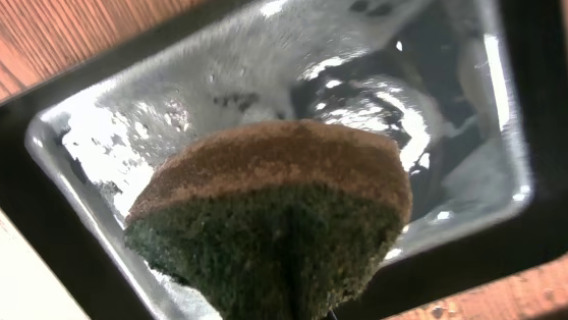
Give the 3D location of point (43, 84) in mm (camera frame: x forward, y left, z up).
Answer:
(151, 112, 35)

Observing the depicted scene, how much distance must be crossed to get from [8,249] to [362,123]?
242mm

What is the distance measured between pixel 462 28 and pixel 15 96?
21.6 centimetres

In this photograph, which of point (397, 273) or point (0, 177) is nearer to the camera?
point (0, 177)

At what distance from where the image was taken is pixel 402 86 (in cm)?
17.9

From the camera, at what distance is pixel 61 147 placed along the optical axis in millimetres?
185

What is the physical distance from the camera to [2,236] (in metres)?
0.21

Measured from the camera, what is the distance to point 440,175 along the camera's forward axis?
0.643 ft

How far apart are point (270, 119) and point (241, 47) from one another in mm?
40

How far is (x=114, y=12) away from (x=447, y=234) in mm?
230

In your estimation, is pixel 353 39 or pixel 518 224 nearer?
pixel 353 39

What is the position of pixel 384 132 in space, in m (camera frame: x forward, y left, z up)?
(0.187, -0.056, 0.015)

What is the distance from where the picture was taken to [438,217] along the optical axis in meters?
0.20

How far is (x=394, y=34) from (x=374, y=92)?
3.0 cm

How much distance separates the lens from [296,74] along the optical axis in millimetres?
176

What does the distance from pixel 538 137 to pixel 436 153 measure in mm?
52

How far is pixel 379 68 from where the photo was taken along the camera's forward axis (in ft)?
0.58

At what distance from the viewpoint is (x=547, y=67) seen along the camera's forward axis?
0.504 feet

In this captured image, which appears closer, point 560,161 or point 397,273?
point 560,161

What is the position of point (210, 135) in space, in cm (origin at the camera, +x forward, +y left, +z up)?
(18.5, 4.1, 1.4)

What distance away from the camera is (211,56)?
172mm
